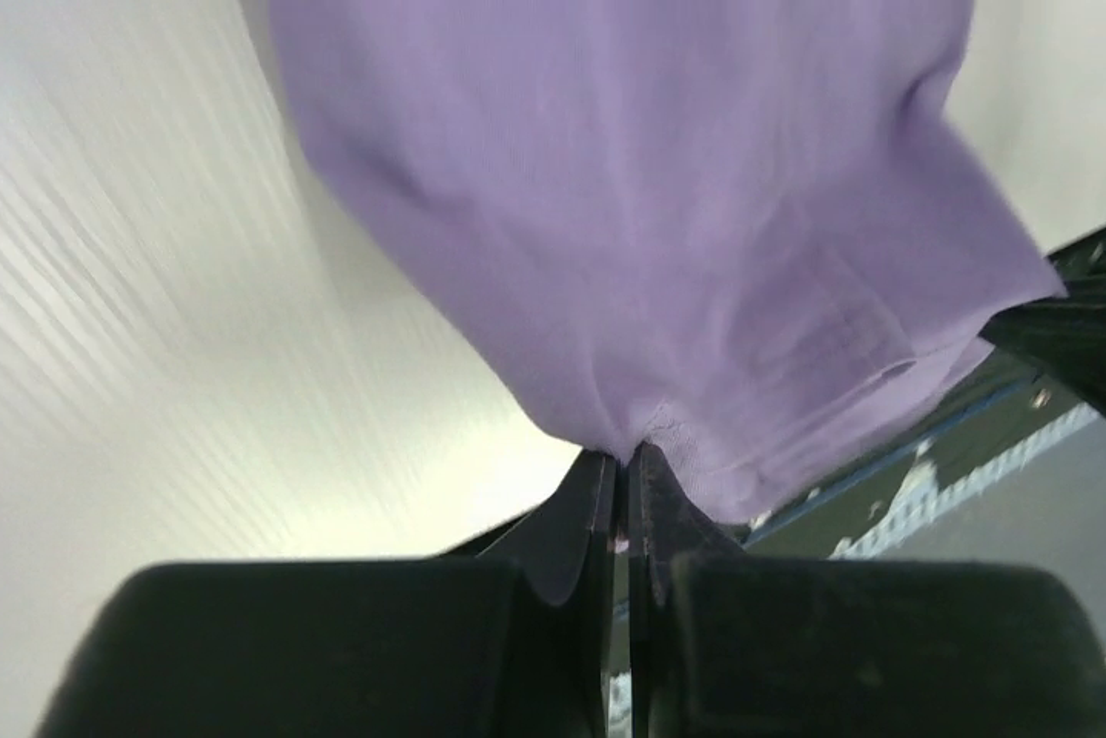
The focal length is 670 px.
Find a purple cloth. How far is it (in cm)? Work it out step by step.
Location: (670, 232)
Endpoints: (397, 261), (1046, 261)
Size in the image = 1046 - 397 = 649 px
True size ≈ 18.5 cm
Distance = focal length * true size / size in the image = 670 * 18.5 / 649 = 19.1 cm
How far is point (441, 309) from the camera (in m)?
0.18
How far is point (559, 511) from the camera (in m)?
0.10
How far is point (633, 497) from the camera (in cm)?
10.4
